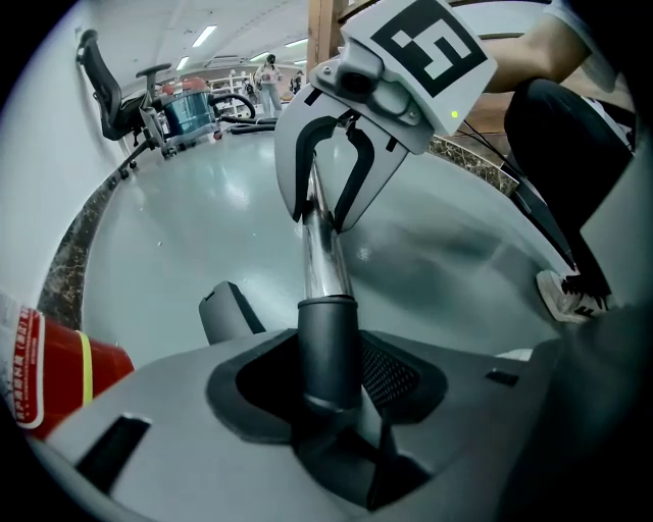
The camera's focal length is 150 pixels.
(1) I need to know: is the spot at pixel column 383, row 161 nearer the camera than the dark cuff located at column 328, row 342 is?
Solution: no
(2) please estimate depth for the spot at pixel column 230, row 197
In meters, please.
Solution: 0.28 m
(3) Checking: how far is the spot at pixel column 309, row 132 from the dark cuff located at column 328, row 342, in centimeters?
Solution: 15 cm
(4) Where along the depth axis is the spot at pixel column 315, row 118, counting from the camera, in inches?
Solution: 4 in
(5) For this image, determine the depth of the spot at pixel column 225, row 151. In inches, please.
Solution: 20 in
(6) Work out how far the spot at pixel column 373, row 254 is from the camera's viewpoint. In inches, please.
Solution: 8 in
